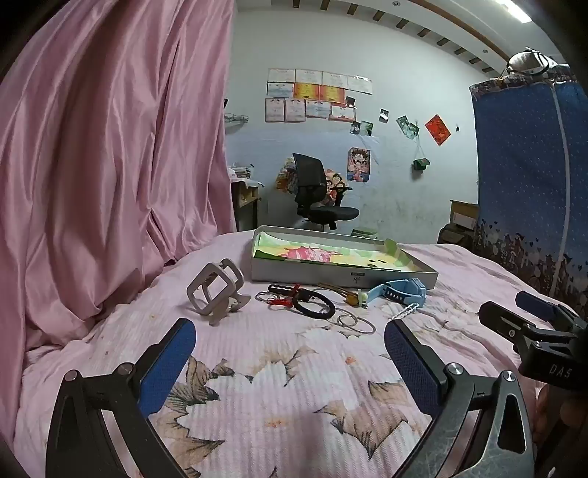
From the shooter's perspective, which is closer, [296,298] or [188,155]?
[296,298]

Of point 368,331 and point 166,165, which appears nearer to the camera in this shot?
point 368,331

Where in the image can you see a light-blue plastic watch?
(401, 289)

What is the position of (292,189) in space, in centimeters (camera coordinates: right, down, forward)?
(2.1, -68.2, 224.8)

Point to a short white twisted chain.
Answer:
(406,309)

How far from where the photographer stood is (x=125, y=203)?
1.164ft

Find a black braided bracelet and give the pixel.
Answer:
(316,307)

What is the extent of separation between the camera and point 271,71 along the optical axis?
184.3 centimetres

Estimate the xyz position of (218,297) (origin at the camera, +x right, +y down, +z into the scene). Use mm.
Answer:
(-71, 41, 215)

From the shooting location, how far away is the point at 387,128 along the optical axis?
2.063 meters

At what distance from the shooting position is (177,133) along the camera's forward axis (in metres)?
0.892

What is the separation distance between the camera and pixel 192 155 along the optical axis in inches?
39.49

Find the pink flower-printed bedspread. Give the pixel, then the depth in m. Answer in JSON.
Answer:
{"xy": [279, 397], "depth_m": 0.127}

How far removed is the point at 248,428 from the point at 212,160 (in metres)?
1.181

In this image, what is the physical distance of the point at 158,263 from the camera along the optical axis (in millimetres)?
513

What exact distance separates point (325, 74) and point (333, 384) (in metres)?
2.733

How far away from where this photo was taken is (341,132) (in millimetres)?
2082

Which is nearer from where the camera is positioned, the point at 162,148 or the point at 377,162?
the point at 162,148

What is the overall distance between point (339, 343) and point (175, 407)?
0.142 m

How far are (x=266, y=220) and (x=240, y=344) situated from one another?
86.83 inches

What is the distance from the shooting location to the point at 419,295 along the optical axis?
12.21 inches
